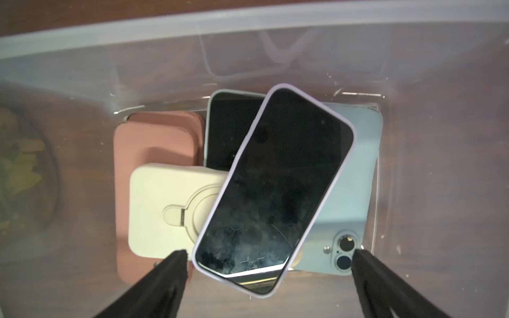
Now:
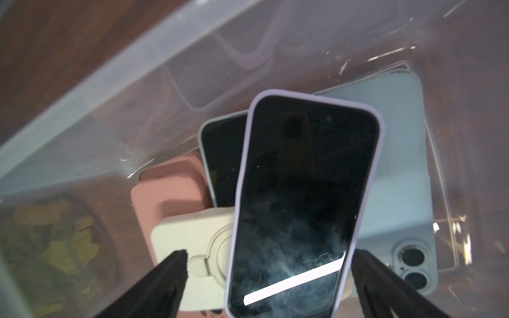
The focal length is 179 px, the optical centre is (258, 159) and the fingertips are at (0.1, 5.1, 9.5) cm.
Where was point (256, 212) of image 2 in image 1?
[247, 176]
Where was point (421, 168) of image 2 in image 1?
[368, 180]
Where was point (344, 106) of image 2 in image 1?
[335, 117]
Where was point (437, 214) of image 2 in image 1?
[369, 217]
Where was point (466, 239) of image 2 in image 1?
[380, 239]
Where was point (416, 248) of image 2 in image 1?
[351, 238]
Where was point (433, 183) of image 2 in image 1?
[372, 194]
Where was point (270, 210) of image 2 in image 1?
[259, 178]
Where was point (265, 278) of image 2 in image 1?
[237, 234]
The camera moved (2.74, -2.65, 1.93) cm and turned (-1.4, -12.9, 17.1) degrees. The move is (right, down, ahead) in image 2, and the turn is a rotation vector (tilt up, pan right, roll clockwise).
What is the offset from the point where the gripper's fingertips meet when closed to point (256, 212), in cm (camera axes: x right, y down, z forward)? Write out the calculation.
In image 1: (247, 176)
Lens distortion: small
Without the rotation = (247, 176) rotated by (1.4, 12.9, -17.1) degrees = (292, 168)
Parallax in y = 168 - 212 = -44 px
Pixels from centre = 168 - 159 = 9 px
Depth = (focal length × move down - pixels from centre × move ahead) / parallax = (179 × (-2.65) - 9 × 1.93) / (-44) = (-474.35 - 17.37) / (-44) = -491.72 / (-44) = 11.2 cm
Right of the camera ≈ -0.1 cm
Down from the camera ≈ 3.1 cm
Offset = (right, down, depth) - fingertips = (-0.1, 3.1, 11.2) - (0.1, 5.1, 9.5) = (-0.2, -2.0, 1.7) cm
If I closed now, would that point be between the fingertips? no
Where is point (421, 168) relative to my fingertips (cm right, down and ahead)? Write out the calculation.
In image 1: (368, 180)
Lens distortion: small
Without the rotation = (368, 180) rotated by (1.4, 12.9, -17.1) degrees = (434, 133)
Parallax in y = 133 - 168 = -35 px
Pixels from centre = 133 - 159 = -26 px
Depth = (focal length × move down - pixels from centre × move ahead) / parallax = (179 × (-2.65) - (-26) × 1.93) / (-35) = (-474.35 - (-50.18)) / (-35) = -424.17 / (-35) = 12.1 cm
Right of the camera = (x - centre x) × depth / focal length = (421 - 258) × 12.1 / 179 = 11.0 cm
Down from the camera = (y - centre y) × depth / focal length = (168 - 159) × 12.1 / 179 = 0.6 cm
Offset = (right, down, depth) - fingertips = (11.0, 0.6, 12.1) - (0.1, 5.1, 9.5) = (10.9, -4.5, 2.6) cm
If I closed now, would that point be between the fingertips? no
